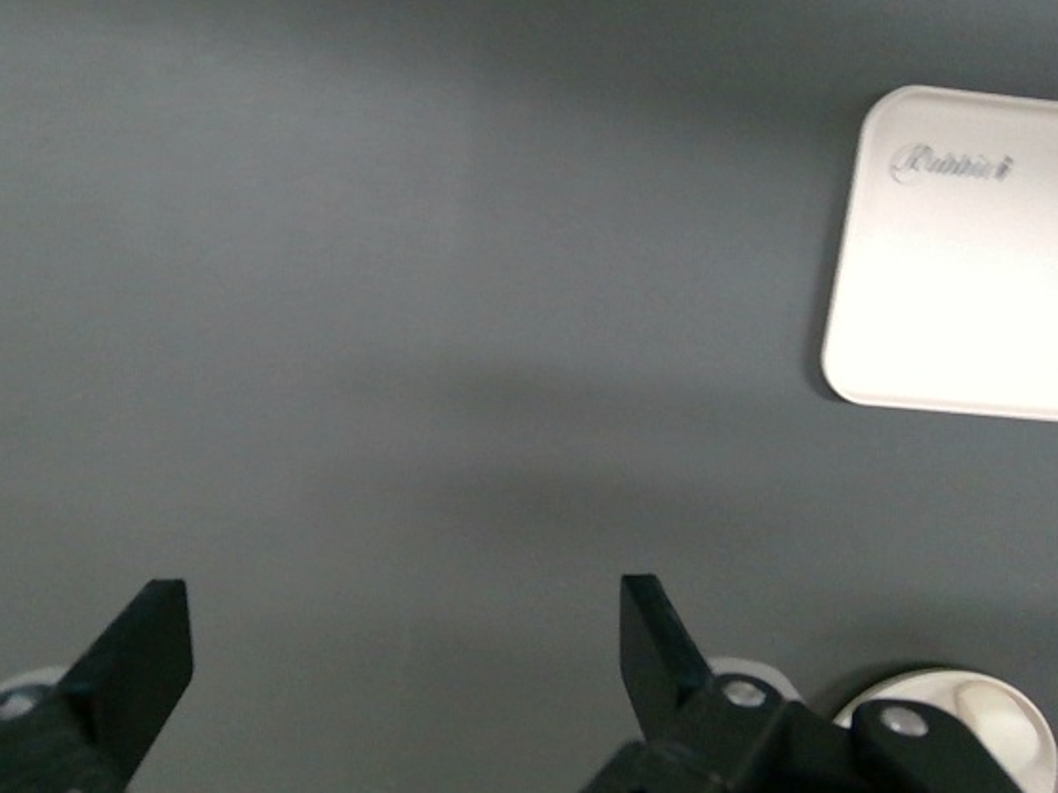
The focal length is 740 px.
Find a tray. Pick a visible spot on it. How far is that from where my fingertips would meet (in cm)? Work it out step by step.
Where the fingertips would meet: pixel (407, 624), depth ~ 16.4 cm
Tray: pixel (954, 252), depth ~ 52.5 cm
Forward = object depth - fingertip depth = 52.5 - 16.4 = 36.1 cm
Right of the fingertips ~ 36.9 cm
Down from the fingertips ~ -12.9 cm
Total distance = sqrt(forward**2 + right**2 + down**2) = sqrt(36.1**2 + 36.9**2 + (-12.9)**2) = 53.2 cm
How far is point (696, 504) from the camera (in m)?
0.547
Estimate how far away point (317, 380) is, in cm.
51.5
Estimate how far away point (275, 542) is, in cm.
53.3
